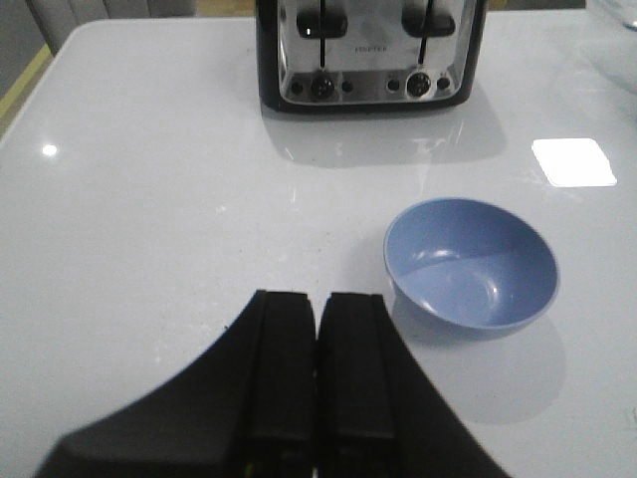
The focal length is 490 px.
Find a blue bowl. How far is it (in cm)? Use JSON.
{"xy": [463, 258], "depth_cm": 44.8}
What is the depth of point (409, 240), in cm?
43.2
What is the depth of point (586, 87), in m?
0.66
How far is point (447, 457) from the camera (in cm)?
6.7
